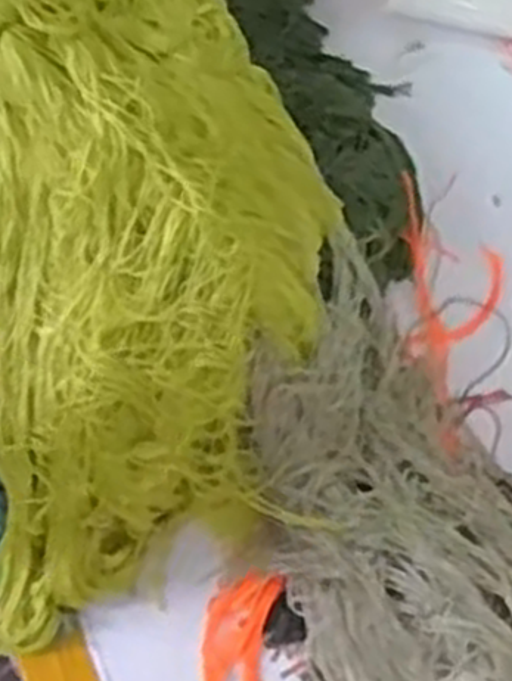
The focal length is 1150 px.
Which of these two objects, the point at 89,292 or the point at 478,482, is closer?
the point at 89,292

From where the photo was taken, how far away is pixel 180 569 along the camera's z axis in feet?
2.288

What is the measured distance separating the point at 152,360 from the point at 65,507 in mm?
98

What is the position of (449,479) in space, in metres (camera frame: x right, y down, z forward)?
(0.114, 0.082, 0.703)

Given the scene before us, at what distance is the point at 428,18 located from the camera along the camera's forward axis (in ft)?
2.839

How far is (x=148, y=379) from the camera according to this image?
62.2cm

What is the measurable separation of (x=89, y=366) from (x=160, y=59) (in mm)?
189

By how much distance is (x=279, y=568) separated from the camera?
67.8 centimetres

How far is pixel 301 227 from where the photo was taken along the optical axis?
0.689m

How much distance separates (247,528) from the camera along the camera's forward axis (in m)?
0.698

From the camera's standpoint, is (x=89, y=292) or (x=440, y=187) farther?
(x=440, y=187)

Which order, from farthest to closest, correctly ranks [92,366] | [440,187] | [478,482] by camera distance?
[440,187] → [478,482] → [92,366]

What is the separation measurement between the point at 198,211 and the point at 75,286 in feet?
0.260

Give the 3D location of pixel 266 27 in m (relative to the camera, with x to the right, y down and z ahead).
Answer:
(0.007, -0.214, 0.775)

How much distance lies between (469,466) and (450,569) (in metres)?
0.088

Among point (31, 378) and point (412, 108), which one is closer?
point (31, 378)

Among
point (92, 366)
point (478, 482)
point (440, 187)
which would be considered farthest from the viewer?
point (440, 187)

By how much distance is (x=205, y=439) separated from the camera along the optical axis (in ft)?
2.139

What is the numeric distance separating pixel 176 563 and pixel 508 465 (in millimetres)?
215

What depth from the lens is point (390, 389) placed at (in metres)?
0.730

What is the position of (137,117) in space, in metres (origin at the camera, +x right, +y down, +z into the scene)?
(-0.065, -0.123, 0.627)

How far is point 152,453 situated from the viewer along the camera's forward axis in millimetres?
638

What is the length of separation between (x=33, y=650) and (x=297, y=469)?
7.23 inches
